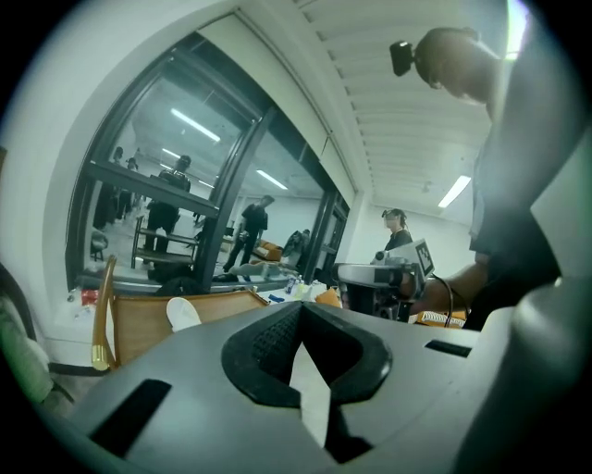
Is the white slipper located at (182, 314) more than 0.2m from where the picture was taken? Yes.
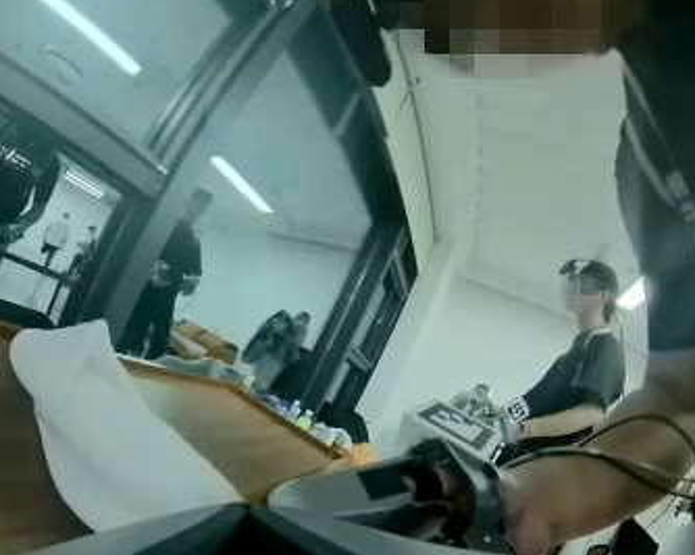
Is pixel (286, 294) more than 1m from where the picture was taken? Yes.
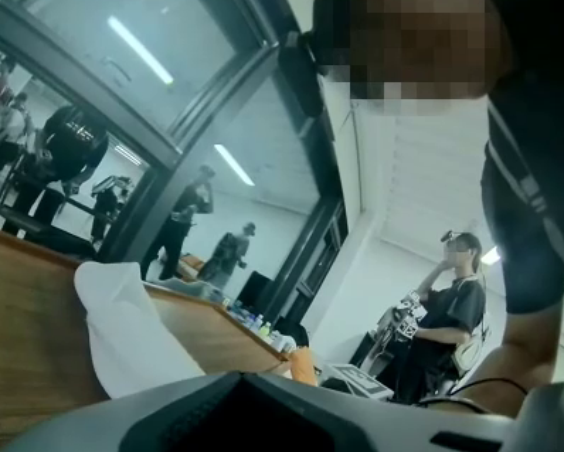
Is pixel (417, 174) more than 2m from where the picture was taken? Yes.
